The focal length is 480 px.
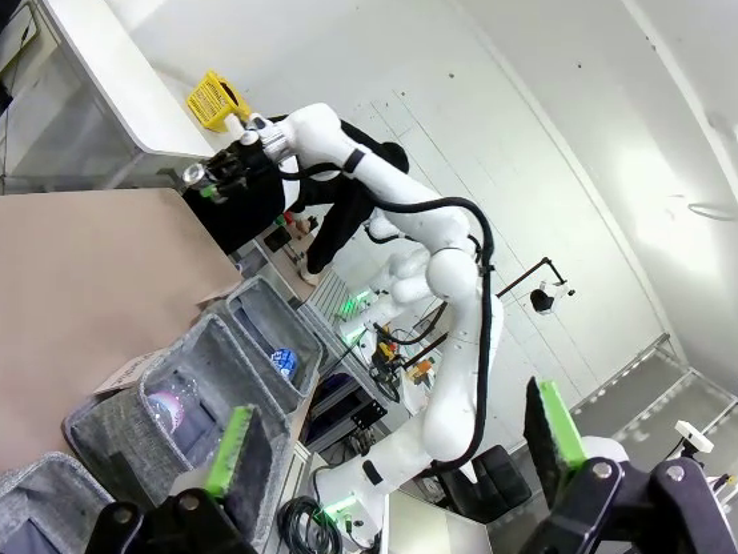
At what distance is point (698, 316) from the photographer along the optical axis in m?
3.29

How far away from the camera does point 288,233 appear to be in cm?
220.4

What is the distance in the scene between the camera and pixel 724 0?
132.5cm

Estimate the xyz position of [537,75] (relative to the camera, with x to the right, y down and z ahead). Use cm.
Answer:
(126.5, -151.5, 326.0)

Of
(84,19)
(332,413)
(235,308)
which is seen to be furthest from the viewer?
(332,413)

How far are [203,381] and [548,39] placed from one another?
10.115ft

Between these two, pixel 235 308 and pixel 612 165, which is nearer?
pixel 235 308

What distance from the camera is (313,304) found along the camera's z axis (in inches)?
84.92

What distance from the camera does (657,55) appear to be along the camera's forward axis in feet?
6.52

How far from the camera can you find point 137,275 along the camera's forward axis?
0.74 m

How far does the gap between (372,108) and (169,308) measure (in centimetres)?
295.9

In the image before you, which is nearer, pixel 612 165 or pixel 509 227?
pixel 612 165

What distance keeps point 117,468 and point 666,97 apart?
280.0cm

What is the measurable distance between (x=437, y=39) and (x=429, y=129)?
71.1 cm

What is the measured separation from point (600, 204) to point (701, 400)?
1953mm

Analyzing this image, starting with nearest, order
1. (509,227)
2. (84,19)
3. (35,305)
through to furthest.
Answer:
1. (35,305)
2. (84,19)
3. (509,227)

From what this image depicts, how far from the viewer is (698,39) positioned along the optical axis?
1.63 meters

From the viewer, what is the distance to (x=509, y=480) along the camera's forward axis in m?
2.91

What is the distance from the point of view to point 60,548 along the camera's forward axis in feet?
1.03

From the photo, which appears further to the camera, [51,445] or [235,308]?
[235,308]

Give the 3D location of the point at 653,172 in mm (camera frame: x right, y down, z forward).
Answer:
(1873, -689, 2750)

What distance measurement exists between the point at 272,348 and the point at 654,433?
370.5cm

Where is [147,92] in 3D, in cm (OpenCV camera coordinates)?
(-71.8, -59.8, 137.3)
